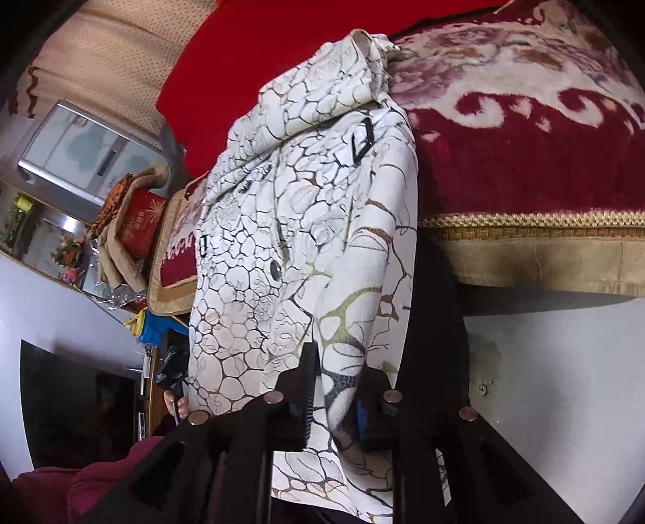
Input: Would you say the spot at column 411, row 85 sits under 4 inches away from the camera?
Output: no
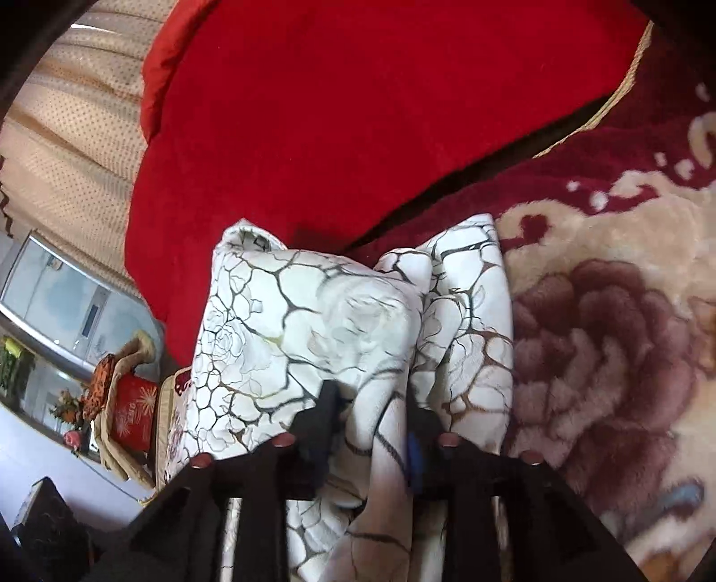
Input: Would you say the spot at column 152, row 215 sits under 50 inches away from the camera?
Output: yes
